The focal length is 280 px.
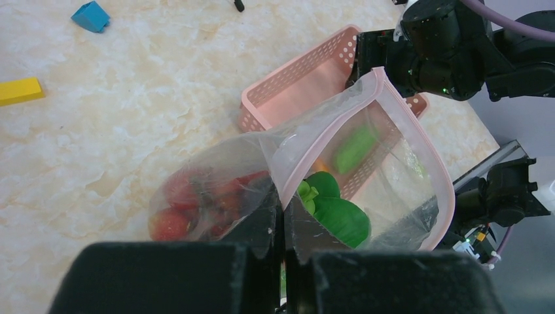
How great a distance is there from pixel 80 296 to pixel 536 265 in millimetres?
781

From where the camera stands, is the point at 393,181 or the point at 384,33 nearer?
the point at 393,181

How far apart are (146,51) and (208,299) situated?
0.50 metres

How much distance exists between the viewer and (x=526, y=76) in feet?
0.88

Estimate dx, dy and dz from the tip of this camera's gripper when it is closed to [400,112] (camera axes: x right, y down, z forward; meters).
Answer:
(0.086, -0.052, 0.054)

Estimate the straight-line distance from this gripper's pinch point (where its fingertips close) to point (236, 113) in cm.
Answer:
33.2

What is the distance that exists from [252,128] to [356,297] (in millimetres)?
383

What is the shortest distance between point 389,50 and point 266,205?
359 mm

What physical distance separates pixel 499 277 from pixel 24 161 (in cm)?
76.9

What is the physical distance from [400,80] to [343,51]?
0.653 feet

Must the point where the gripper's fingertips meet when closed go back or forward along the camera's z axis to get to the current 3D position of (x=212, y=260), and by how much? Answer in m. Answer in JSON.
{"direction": "back", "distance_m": 0.116}

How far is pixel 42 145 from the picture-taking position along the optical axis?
13.73 inches

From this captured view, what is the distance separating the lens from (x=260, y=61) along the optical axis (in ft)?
1.70

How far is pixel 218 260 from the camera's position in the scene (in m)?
0.03

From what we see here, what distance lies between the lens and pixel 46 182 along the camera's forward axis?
0.34 m

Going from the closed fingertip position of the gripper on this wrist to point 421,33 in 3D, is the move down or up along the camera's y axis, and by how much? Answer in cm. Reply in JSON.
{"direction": "up", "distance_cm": 14.9}

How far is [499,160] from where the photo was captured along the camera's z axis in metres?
0.65

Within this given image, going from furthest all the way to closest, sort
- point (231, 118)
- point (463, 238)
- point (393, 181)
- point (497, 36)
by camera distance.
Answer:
point (463, 238)
point (231, 118)
point (497, 36)
point (393, 181)

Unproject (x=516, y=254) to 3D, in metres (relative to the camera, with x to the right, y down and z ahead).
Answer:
(0.466, 0.194, 0.556)

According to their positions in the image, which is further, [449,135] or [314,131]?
[449,135]

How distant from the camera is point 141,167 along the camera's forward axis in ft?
1.25

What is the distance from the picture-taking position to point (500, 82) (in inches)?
11.22

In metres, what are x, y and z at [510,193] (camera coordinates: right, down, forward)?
(0.337, 0.054, 0.413)

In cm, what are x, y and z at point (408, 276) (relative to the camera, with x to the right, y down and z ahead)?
(1.4, 1.4, 3.2)

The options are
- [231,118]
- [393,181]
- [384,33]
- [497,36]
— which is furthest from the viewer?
[231,118]

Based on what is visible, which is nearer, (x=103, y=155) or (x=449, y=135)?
(x=103, y=155)

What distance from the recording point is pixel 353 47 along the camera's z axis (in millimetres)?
537
